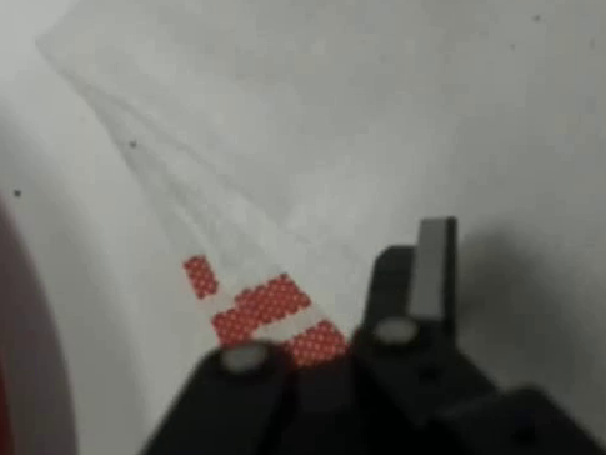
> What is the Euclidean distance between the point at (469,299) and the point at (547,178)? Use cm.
3.1
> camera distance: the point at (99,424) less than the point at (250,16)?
nope
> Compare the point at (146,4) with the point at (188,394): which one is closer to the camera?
point at (188,394)
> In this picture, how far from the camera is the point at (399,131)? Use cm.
19.4
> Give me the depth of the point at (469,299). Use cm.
19.3
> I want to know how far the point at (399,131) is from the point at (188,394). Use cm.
9.6
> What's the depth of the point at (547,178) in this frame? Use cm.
18.7
